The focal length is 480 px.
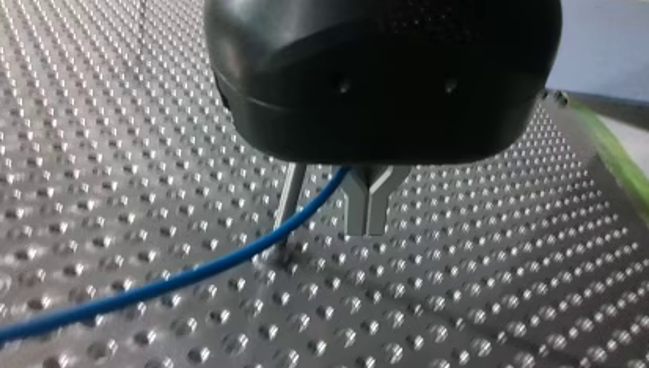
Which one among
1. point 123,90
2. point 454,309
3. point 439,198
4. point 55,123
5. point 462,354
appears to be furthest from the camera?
point 123,90

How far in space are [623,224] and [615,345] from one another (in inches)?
6.40

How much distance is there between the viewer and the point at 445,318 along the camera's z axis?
21.9 centimetres

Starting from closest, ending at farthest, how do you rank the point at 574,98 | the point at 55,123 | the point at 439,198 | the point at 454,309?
1. the point at 454,309
2. the point at 55,123
3. the point at 439,198
4. the point at 574,98

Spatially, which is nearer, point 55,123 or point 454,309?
point 454,309

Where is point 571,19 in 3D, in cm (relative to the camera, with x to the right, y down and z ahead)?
(45.7, -30.4, 89.1)

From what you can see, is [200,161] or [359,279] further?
[200,161]

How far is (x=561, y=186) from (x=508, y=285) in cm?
18.2

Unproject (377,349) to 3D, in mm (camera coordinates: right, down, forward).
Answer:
(22, 67, 192)

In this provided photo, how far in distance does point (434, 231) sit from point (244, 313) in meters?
0.137

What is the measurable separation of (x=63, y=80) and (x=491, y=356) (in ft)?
1.033

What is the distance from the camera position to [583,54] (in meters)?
0.789

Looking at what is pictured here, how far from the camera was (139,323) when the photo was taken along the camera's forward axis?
0.573 feet

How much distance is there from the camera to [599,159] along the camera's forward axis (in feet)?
1.597

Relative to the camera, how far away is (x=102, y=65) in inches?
14.57

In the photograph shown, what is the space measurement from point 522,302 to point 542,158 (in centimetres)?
24.1

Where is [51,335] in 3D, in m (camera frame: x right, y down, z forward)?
(-0.092, 0.051, 0.161)

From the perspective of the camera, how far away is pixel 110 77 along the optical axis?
353 millimetres

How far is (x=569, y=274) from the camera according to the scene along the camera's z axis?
280mm

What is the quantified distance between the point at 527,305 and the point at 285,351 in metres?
0.135

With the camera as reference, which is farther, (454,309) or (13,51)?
(13,51)

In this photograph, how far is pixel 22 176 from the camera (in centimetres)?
23.1

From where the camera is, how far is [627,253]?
0.322 metres
